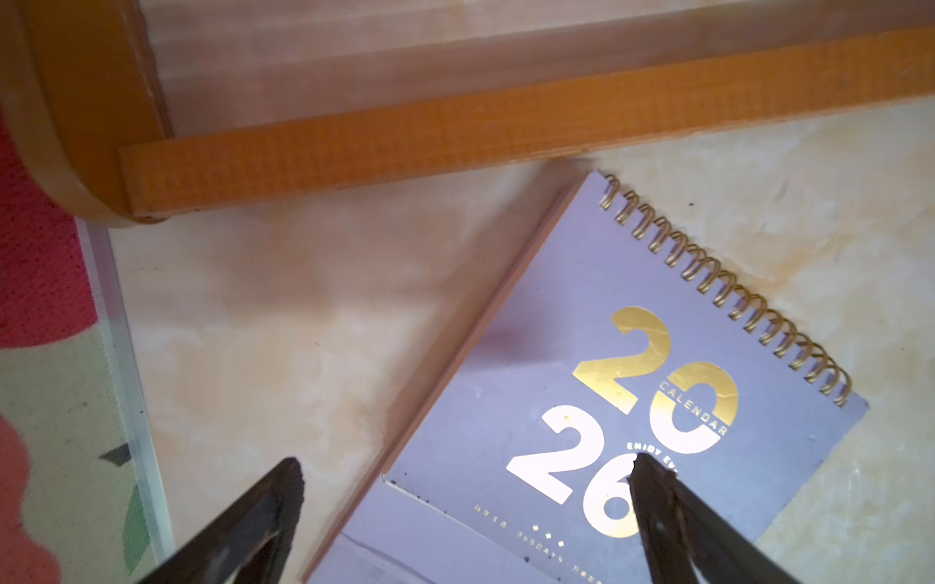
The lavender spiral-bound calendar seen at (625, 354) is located 7.7 centimetres from the end effector's fingertips.
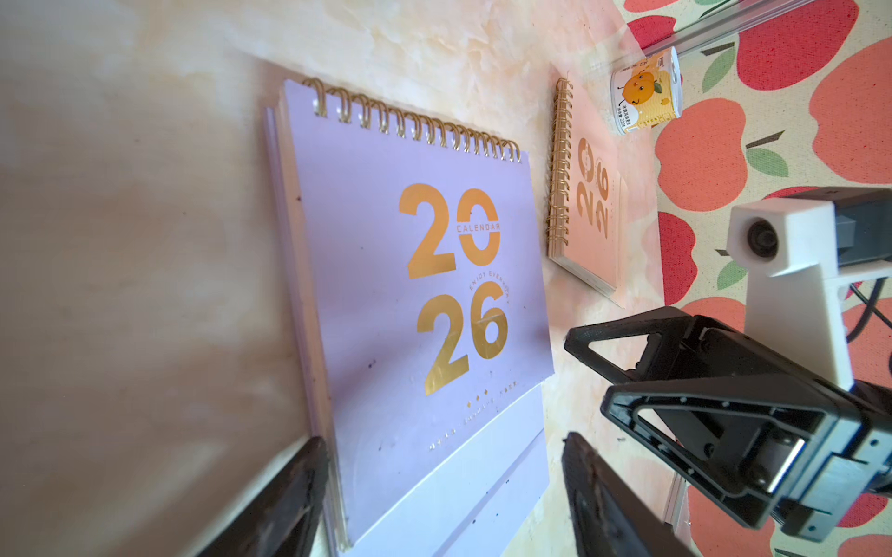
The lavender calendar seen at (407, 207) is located 7.9 centimetres from the end effector's fingertips.
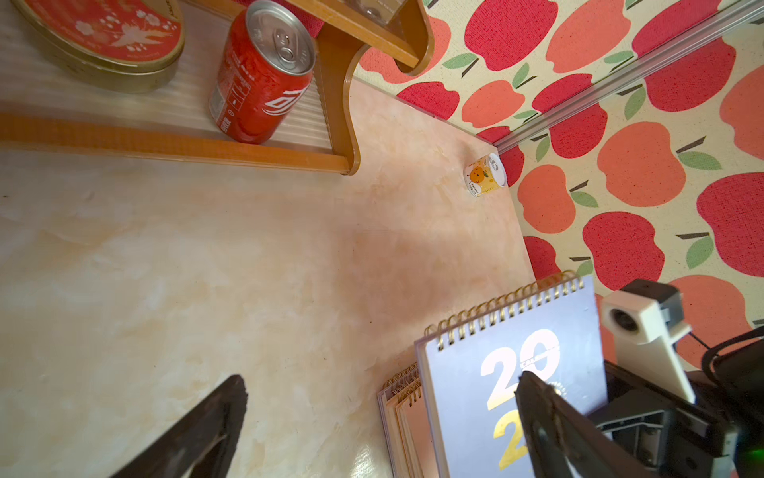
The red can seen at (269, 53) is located 21.6 centimetres from the end effector's fingertips.
